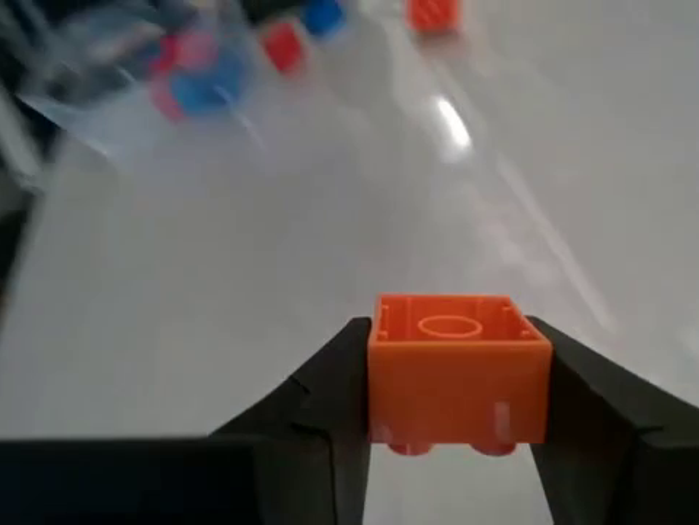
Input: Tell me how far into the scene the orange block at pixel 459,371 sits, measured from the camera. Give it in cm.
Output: approximately 8.4 cm
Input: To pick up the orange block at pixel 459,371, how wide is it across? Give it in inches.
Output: approximately 1.2 in
